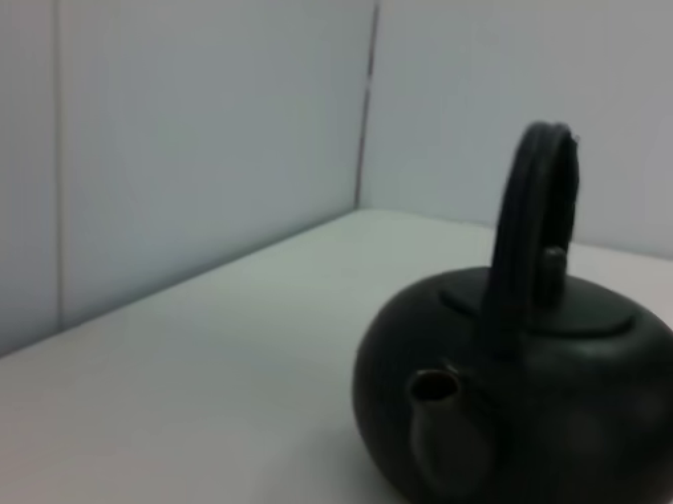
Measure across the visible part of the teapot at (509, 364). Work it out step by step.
Real size ≈ 12.1 cm
Edges: (363, 440), (634, 301)
Apparent size = √((634 − 363)² + (440 − 301)²) = 305 px
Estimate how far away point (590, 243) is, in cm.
74.2
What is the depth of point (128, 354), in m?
0.48
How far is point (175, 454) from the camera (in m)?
0.37
